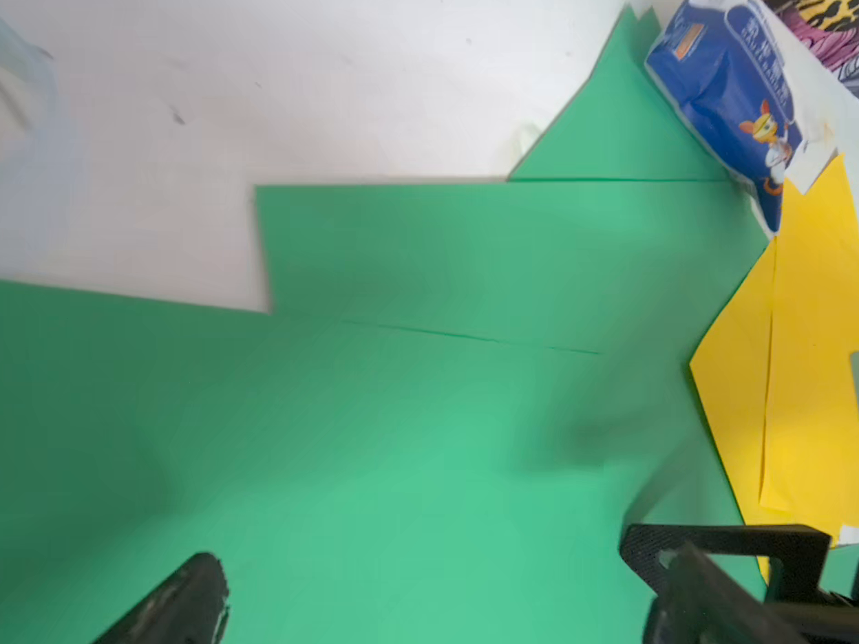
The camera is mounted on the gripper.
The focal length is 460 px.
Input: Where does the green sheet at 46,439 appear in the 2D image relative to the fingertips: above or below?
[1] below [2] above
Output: [2] above
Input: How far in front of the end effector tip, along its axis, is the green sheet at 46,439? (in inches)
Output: 0.7 in
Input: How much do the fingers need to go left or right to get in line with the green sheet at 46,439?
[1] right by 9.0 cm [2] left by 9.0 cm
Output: [2] left by 9.0 cm
